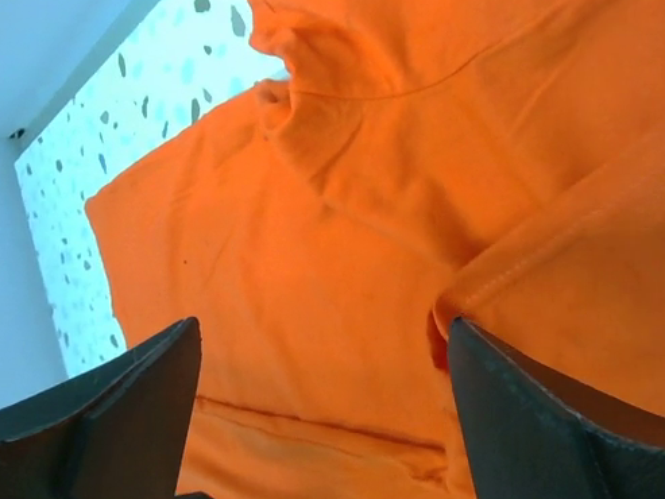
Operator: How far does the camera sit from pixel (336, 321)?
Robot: Roughly 295 mm from the viewpoint.
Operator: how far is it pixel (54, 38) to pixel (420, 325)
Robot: The distance is about 397 mm.
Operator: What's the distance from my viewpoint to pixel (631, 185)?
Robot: The depth is 174 mm.
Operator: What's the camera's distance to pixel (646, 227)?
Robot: Around 173 mm.
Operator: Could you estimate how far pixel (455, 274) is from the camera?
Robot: The depth is 219 mm.
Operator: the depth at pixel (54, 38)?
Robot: It's roughly 444 mm from the lens.
